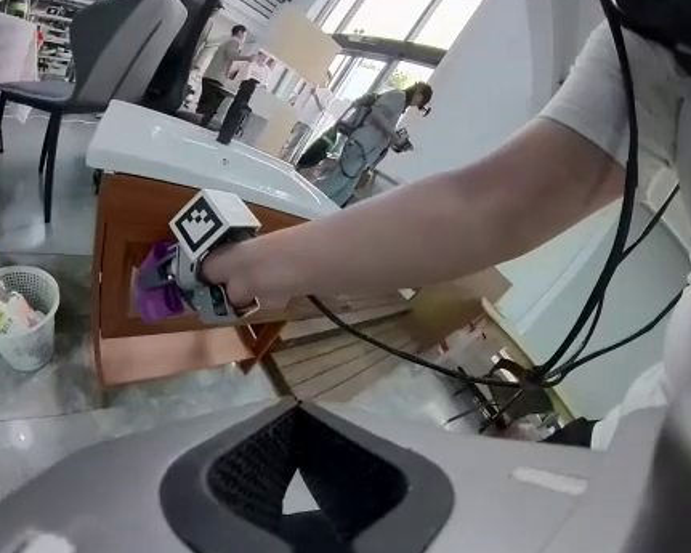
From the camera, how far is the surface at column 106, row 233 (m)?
That's 0.252 m.
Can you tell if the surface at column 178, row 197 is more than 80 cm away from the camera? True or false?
False.
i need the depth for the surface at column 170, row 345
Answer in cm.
The surface at column 170, row 345 sits about 71.8 cm away.
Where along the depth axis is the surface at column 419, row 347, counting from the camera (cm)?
About 224.0 cm from the camera.
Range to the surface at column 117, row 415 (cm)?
Estimated at 51.0 cm.
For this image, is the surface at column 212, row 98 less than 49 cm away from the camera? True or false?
False.
